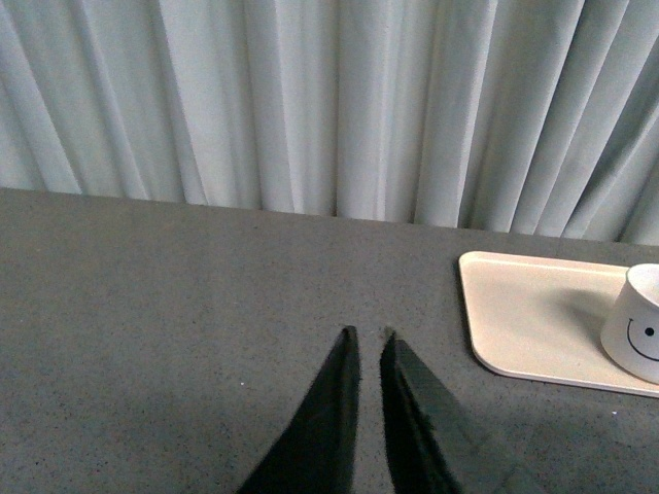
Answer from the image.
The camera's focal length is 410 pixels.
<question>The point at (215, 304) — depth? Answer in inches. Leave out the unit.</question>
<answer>19.2</answer>
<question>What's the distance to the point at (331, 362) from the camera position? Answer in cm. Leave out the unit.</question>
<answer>8.2</answer>
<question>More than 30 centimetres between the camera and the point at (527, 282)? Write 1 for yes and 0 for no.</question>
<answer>1</answer>
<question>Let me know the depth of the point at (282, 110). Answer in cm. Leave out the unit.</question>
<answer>59.1</answer>
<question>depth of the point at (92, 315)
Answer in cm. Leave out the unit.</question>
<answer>46.6</answer>
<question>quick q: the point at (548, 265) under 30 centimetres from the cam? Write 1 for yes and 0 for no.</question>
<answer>0</answer>
